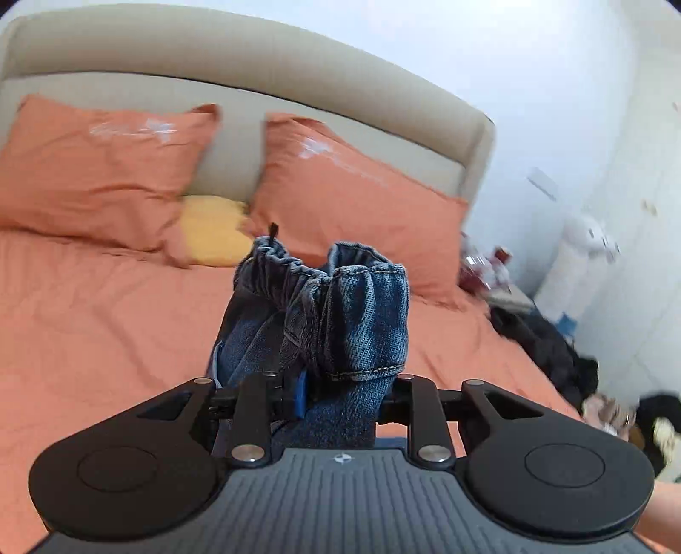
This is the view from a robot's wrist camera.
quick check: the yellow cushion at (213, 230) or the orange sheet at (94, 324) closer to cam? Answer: It's the orange sheet.
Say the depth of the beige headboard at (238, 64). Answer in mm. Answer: Roughly 696 mm.
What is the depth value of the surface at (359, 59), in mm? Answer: Its depth is about 777 mm.
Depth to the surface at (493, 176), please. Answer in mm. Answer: Looks like 1221 mm.
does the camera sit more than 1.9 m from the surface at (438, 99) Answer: no
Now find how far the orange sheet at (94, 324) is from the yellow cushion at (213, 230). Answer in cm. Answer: I get 35 cm.
